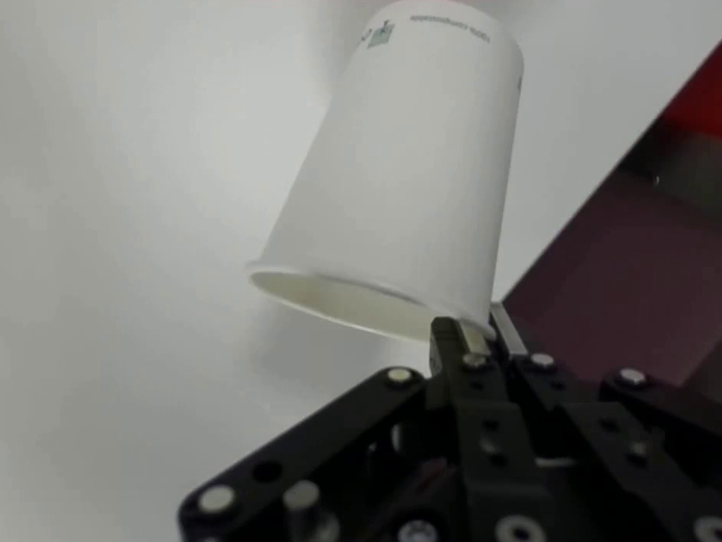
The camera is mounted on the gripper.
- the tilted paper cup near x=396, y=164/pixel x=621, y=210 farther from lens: pixel x=621, y=210
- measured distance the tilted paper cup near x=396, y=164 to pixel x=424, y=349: 18.8 cm
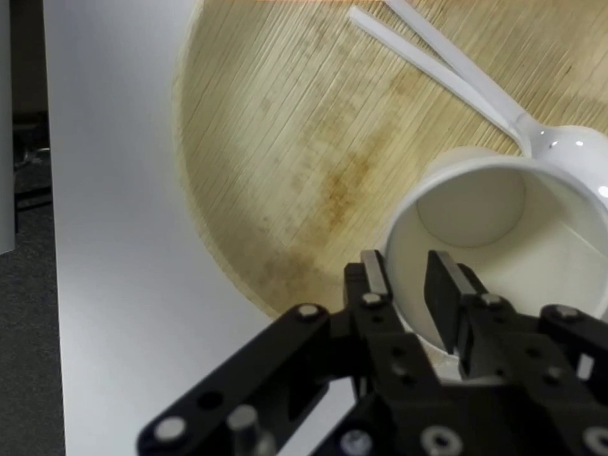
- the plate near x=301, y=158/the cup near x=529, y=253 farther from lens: the plate
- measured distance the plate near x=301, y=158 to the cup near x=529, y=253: 13.3 cm
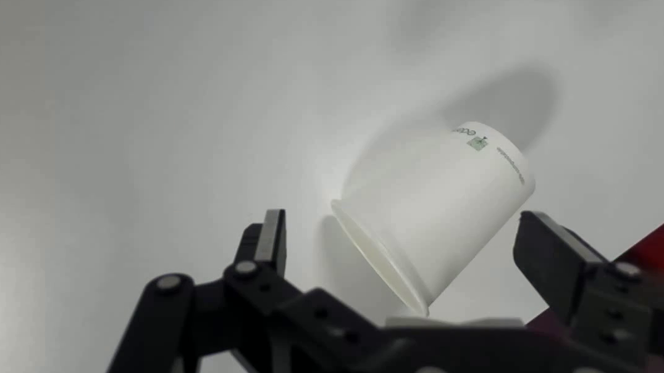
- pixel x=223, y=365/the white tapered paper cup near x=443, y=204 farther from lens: pixel x=223, y=365
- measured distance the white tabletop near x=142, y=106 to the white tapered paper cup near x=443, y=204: 16.1 cm
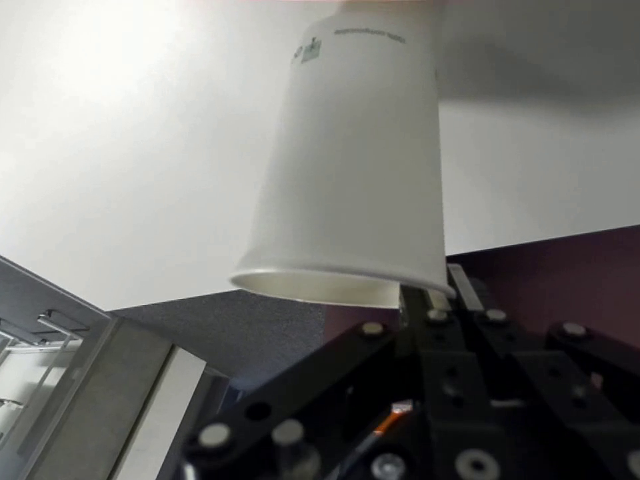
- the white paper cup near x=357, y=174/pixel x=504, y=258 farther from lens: pixel x=504, y=258
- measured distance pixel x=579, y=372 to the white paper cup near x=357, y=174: 7.6 cm
